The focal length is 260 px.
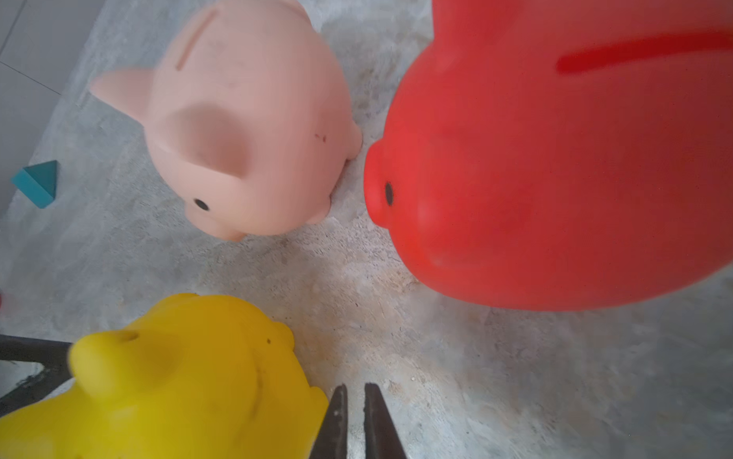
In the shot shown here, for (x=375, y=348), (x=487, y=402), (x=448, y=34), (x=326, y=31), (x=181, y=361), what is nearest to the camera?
(x=448, y=34)

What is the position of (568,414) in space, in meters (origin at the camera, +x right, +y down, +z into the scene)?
(0.100, 0.085, 0.130)

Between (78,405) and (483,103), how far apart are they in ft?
0.562

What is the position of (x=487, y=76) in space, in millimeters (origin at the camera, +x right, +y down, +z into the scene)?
(31, -37, 72)

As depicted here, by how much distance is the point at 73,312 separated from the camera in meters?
0.271

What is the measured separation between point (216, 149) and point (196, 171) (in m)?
0.018

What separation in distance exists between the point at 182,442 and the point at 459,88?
0.144m

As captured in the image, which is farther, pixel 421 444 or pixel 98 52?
pixel 98 52

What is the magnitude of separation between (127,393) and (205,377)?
0.081 ft

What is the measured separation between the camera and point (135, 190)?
0.283m

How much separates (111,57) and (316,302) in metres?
0.458

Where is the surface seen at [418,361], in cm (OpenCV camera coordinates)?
(3.0, 7.4, 15.6)

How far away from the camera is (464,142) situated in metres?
0.073

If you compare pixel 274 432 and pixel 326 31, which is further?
pixel 326 31

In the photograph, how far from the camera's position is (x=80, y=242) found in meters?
0.295

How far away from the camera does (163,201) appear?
0.263 meters

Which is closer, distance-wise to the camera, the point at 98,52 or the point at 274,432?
the point at 274,432

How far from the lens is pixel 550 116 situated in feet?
0.217

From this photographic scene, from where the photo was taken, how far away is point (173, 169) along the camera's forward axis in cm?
12.0

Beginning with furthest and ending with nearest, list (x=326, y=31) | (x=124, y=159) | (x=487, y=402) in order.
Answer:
1. (x=124, y=159)
2. (x=326, y=31)
3. (x=487, y=402)

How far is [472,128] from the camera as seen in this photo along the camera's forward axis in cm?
7.3

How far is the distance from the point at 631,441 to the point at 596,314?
0.173 feet

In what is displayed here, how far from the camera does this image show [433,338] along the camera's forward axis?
15.7 centimetres
